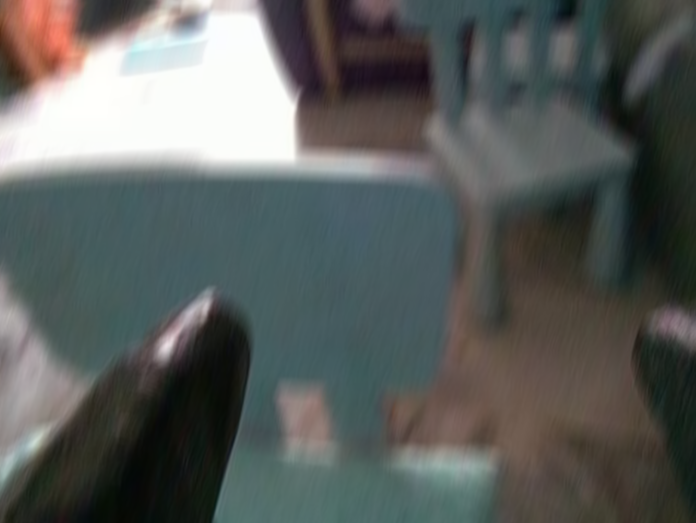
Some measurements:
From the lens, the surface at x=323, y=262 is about 44cm away.
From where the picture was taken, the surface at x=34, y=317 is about 54cm away.
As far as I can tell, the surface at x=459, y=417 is 101cm from the camera.
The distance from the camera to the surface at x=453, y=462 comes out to 48cm.
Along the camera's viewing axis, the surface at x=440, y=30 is 106cm out.
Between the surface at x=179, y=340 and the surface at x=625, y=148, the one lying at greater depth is the surface at x=625, y=148.
